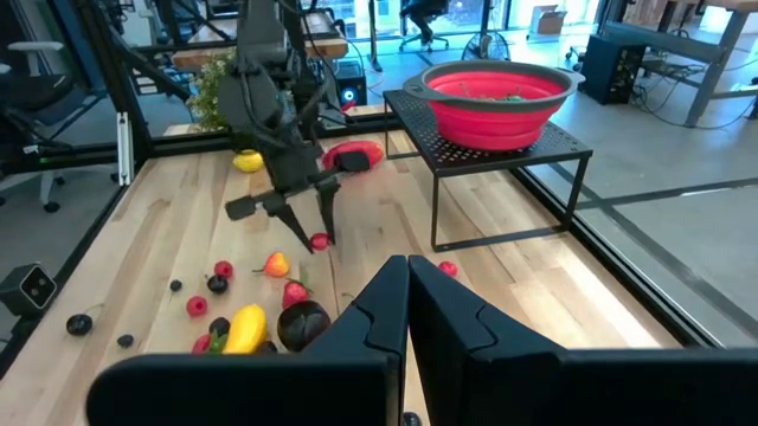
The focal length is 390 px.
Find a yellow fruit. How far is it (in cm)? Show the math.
Pixel: (245, 337)
Endpoints: (231, 326), (264, 335)
Size in pixels = sqrt((264 - 231)**2 + (335 - 326)**2) = 34 px
Physical size ~ 3.7 cm
Depth = focal length * physical size / size in pixels = 390 * 3.7 / 34 = 42.4 cm
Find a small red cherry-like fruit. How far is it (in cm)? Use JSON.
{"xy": [196, 303], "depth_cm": 46.7}
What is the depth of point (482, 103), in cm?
42.8
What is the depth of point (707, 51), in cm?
241.8
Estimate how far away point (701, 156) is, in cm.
237.3
